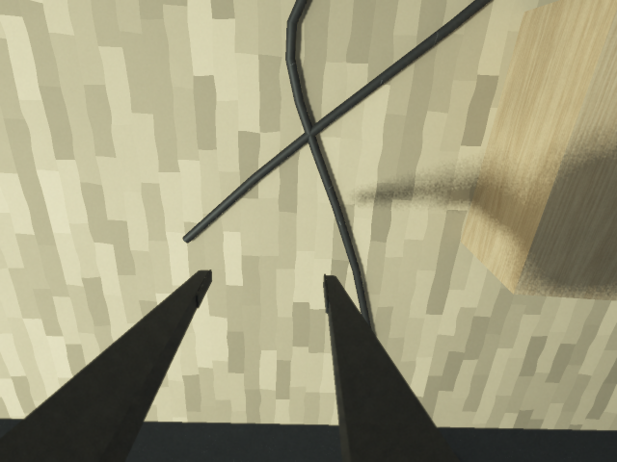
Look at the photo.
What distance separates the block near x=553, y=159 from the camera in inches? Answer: 5.5 in.
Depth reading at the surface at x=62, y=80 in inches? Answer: I'd say 6.8 in.
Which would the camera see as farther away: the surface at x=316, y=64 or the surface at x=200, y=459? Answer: It would be the surface at x=200, y=459.
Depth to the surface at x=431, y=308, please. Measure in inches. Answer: Its depth is about 9.0 in.
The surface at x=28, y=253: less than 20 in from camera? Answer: yes
